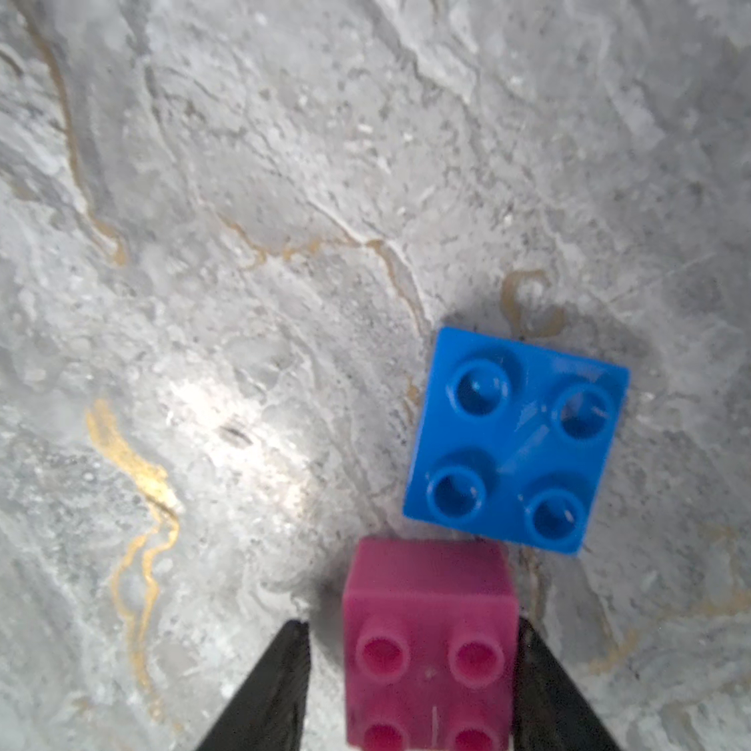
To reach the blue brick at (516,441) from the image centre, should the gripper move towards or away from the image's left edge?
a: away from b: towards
a
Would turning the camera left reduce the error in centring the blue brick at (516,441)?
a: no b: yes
a
